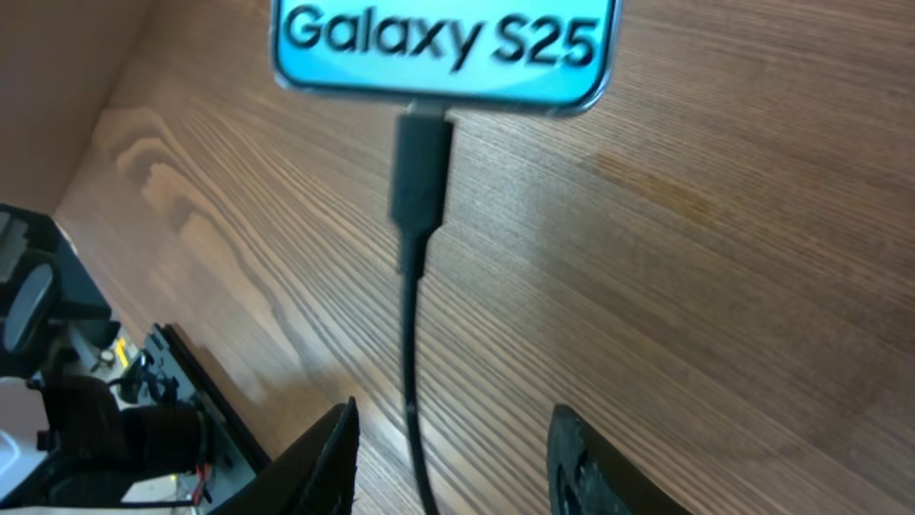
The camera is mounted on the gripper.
- the phone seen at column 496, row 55 from fingertips, gripper axes: Right by 0 in, up by 3 in, forward by 1 in
